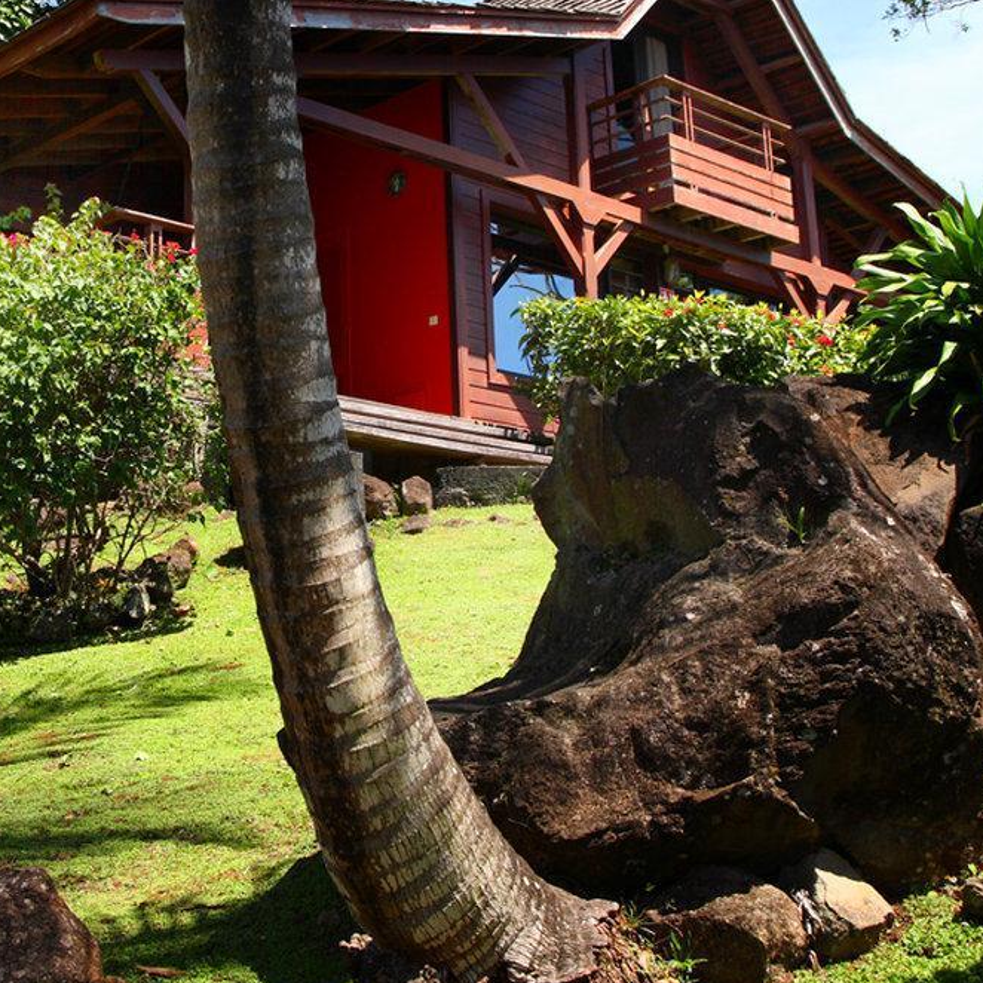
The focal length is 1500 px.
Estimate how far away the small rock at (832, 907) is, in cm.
391.4
